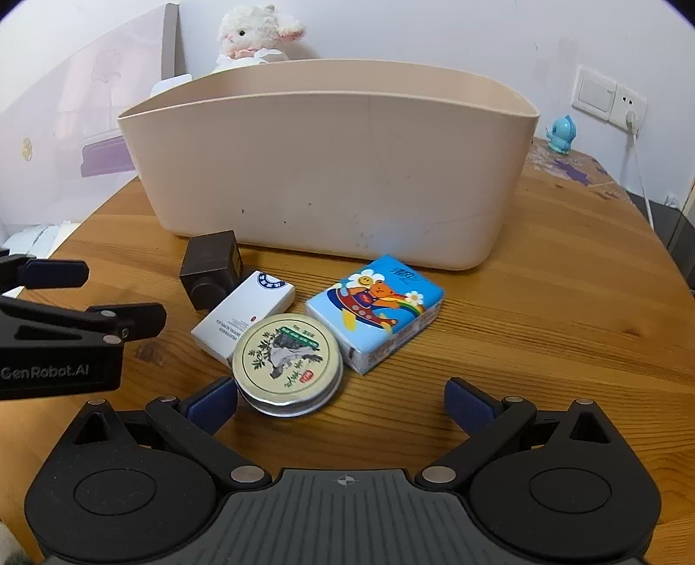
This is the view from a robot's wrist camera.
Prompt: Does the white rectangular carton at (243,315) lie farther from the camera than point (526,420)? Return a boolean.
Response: True

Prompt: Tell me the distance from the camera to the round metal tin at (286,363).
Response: 14.9 centimeters.

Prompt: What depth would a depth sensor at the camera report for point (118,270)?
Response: 22.9 centimeters.

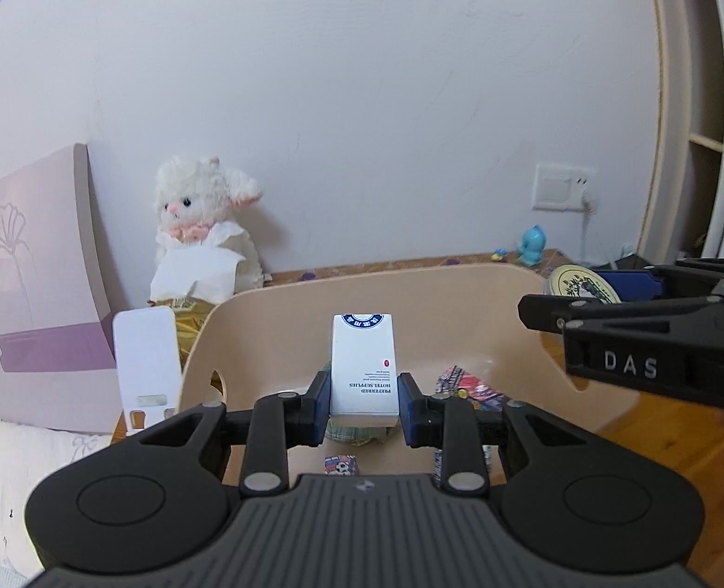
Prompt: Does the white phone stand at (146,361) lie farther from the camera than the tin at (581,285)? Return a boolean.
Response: True

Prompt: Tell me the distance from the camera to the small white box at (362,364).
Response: 15.2 centimeters.

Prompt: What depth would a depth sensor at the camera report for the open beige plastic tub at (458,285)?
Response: 32.8 centimeters.

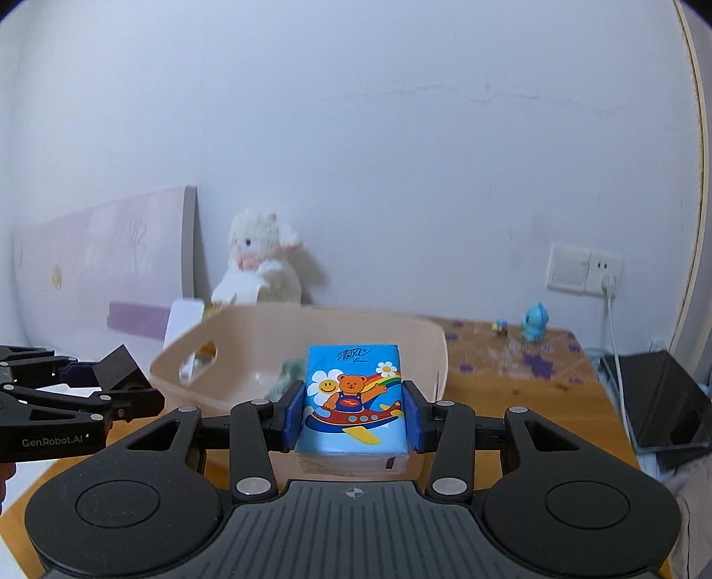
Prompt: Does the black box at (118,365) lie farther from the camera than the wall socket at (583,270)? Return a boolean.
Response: False

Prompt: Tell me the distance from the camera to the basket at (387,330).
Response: 41.2 centimeters.

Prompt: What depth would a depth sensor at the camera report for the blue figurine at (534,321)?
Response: 55.6 centimeters.

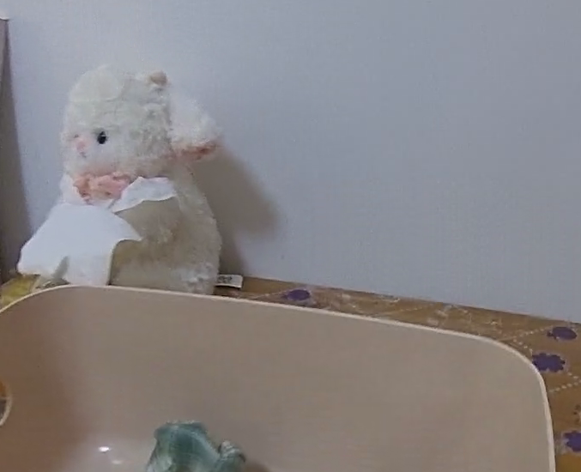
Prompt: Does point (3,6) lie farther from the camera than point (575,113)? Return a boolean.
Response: True

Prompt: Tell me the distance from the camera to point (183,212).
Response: 55.3 centimeters.

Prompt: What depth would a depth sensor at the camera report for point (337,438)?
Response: 34.3 centimeters.

